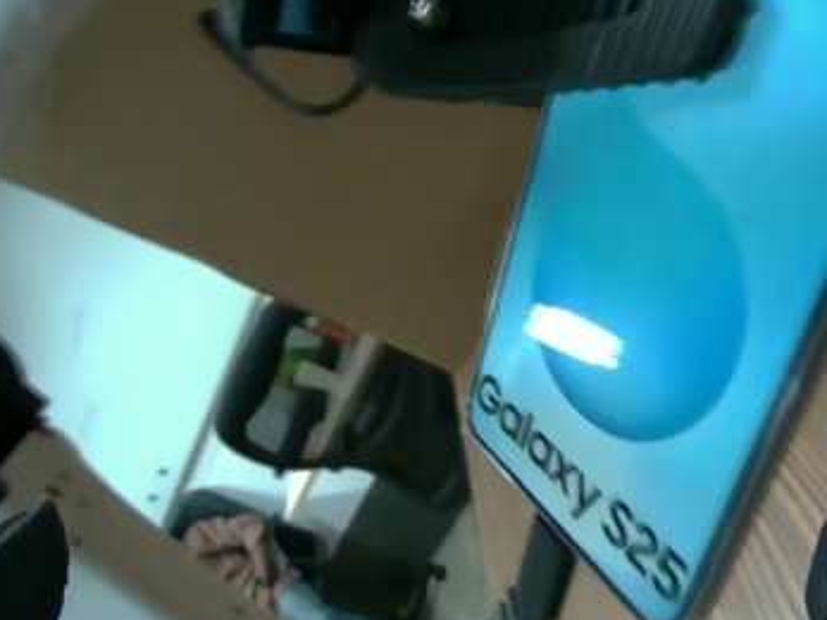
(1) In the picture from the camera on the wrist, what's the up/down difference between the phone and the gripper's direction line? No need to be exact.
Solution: 3 centimetres up.
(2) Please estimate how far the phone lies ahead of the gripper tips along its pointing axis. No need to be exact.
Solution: 3 centimetres.
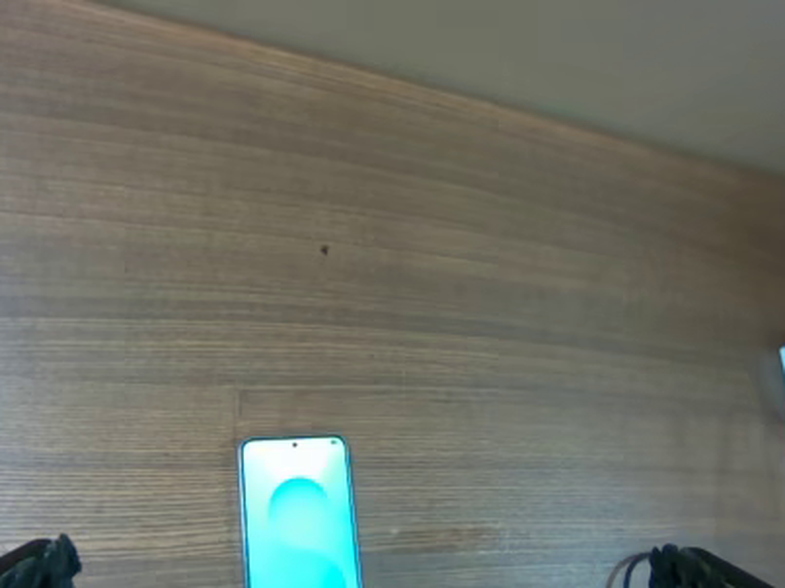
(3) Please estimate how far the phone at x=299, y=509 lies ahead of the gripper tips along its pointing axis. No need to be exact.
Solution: 23 centimetres.
